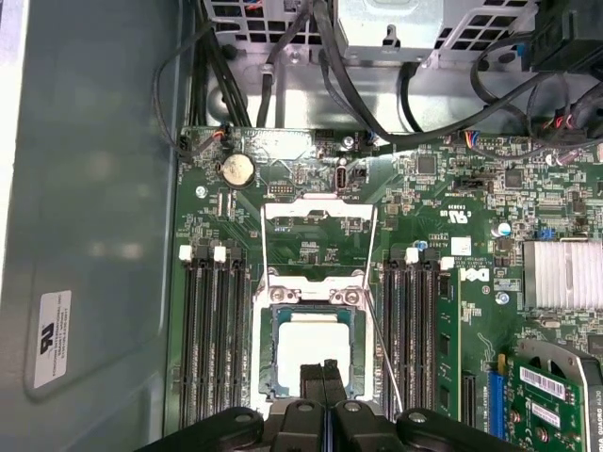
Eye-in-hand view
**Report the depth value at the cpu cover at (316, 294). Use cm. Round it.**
It's 23 centimetres away.

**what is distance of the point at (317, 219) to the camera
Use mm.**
241 millimetres.

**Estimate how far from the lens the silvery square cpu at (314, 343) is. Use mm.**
Roughly 226 millimetres from the viewpoint.

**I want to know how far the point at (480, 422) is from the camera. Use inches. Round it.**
9 inches or so.

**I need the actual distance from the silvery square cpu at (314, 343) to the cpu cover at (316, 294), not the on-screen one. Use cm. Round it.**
3 centimetres or so.

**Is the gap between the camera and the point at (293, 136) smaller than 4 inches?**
nope

